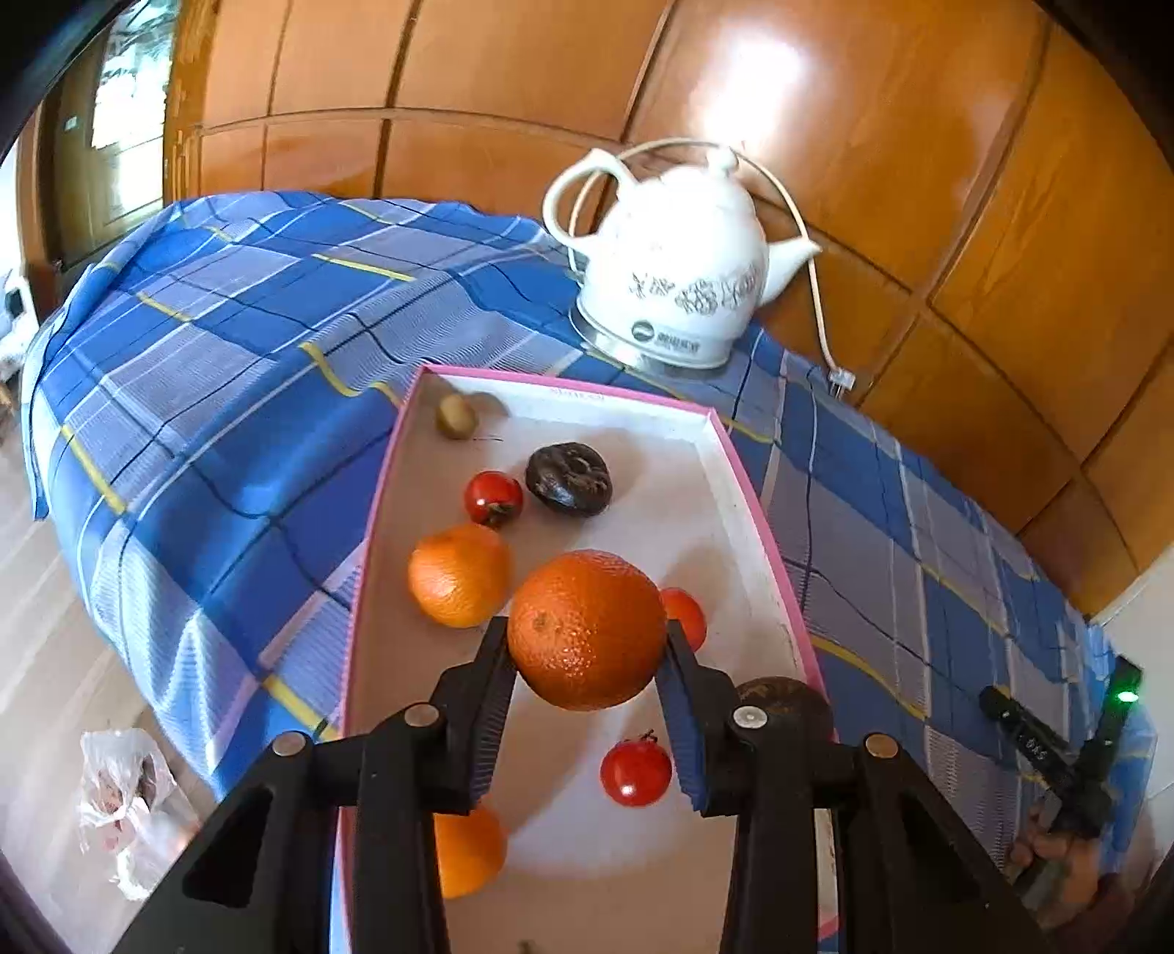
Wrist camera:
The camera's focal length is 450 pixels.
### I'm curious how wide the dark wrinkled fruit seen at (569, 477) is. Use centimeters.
4 cm

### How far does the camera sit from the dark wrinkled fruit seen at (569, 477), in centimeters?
21 cm

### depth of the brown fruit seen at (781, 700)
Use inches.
6 in

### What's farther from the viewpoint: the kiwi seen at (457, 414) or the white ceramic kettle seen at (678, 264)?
the white ceramic kettle

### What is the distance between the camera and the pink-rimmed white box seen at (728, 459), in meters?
0.26 m

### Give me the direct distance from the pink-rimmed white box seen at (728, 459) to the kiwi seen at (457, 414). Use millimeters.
158 mm

